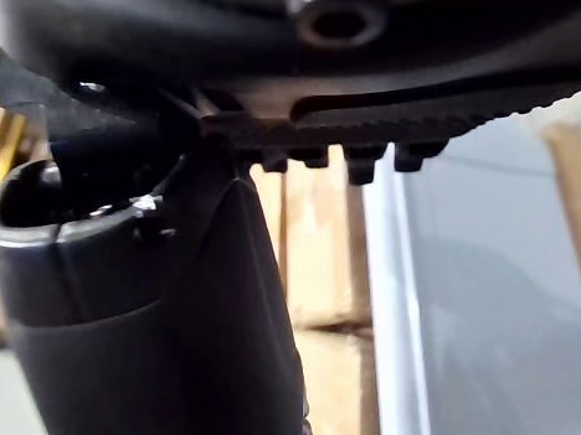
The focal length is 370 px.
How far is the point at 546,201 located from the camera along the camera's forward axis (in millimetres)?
460

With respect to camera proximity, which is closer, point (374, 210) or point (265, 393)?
point (265, 393)

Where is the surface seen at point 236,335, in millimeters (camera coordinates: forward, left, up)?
(69, 10, -21)

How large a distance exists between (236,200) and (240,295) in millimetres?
18

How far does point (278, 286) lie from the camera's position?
0.278 feet

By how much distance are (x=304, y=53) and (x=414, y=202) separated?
0.29 m

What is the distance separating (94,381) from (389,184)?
0.915 feet

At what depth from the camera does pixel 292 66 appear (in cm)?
5.6

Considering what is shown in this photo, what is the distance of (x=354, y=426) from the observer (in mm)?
261

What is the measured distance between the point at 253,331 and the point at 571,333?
50.1cm

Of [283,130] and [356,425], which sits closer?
[283,130]

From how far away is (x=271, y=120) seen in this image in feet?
0.23

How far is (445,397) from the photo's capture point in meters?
0.30

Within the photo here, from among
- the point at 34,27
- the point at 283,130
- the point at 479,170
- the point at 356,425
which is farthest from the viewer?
the point at 479,170

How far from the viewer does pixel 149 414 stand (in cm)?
6.2

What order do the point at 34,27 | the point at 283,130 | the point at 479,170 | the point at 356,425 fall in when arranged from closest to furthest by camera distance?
the point at 34,27 < the point at 283,130 < the point at 356,425 < the point at 479,170

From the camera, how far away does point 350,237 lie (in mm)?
295

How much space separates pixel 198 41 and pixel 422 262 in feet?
0.99

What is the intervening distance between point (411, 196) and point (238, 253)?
283mm

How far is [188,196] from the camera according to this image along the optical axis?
0.06m

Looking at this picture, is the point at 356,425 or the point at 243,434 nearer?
the point at 243,434

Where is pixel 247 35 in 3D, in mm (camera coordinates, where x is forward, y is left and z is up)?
(53, 6, 26)

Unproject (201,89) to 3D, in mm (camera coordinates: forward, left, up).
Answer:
(61, 15, 21)
